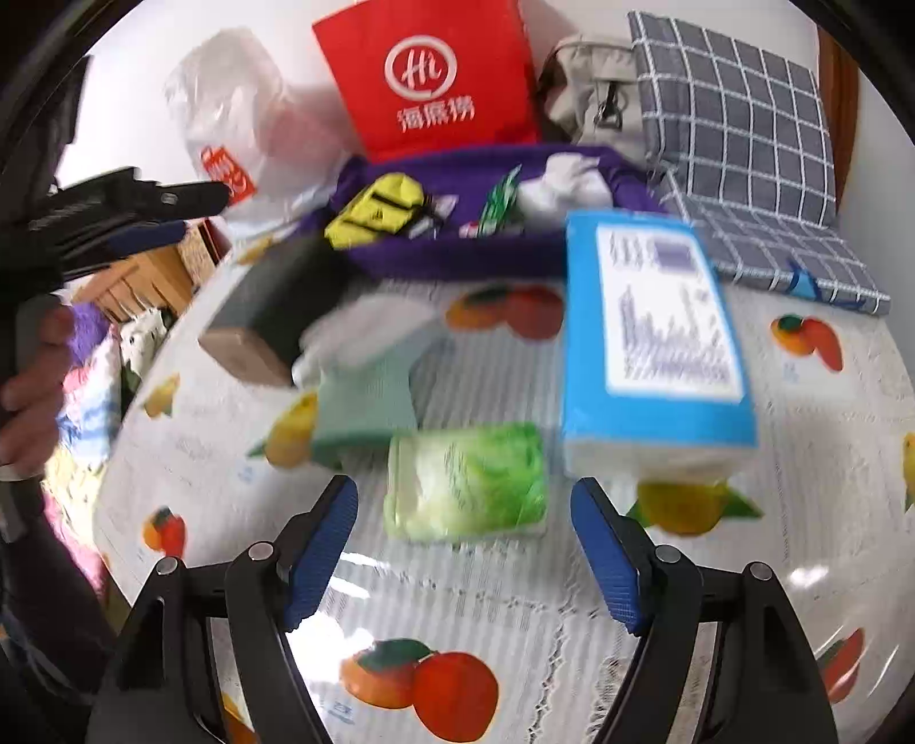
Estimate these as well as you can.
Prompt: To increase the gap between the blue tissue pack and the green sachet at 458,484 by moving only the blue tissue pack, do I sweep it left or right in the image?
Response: Right

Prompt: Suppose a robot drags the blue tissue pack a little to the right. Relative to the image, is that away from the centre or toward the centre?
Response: Away from the centre

